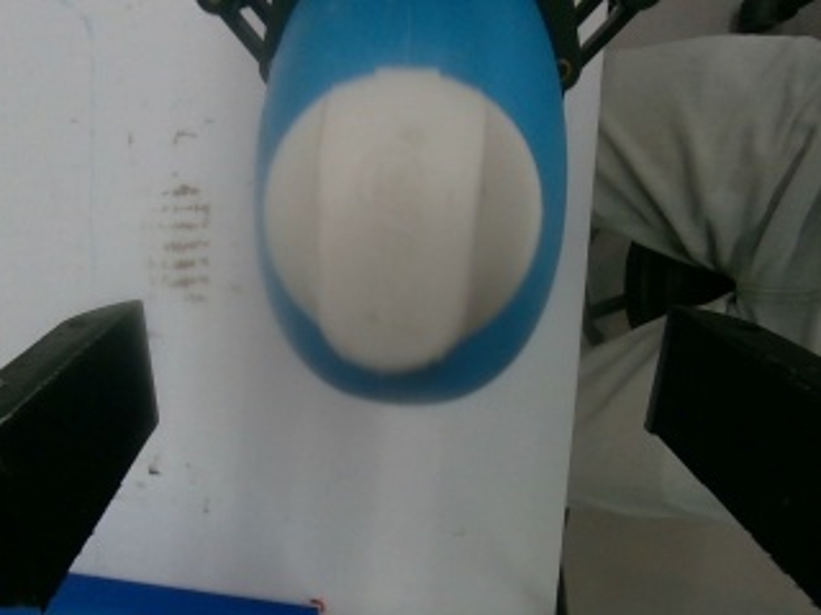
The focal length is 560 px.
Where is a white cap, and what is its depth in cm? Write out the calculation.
Position in the image: (404, 219)
Opposite edges: (292, 300), (511, 122)
Apparent size = √((511 − 292)² + (300 − 122)²) = 282 px
Actual size ≈ 3.4 cm
Distance = focal length × actual size / apparent size = 560 × 3.4 / 282 = 6.8 cm
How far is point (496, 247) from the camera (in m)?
0.07
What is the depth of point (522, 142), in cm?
6.6
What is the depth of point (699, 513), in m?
0.46
